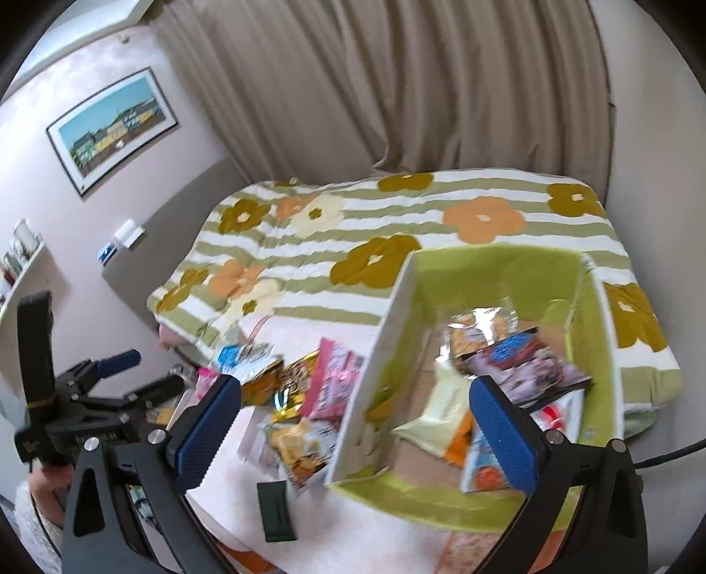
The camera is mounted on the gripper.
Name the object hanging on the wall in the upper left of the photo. a framed picture
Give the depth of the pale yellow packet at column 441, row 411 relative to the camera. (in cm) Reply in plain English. The photo places the pale yellow packet at column 441, row 411 at a depth of 26.7cm.
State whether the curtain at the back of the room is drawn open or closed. closed
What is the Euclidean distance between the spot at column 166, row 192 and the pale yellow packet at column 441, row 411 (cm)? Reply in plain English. The straight-line distance between the spot at column 166, row 192 and the pale yellow packet at column 441, row 411 is 166.7cm.
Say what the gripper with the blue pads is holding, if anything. nothing
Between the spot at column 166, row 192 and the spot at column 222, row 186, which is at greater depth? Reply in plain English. Between the spot at column 166, row 192 and the spot at column 222, row 186, the one lying at greater depth is the spot at column 222, row 186.
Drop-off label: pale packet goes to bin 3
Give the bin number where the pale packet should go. bin 3
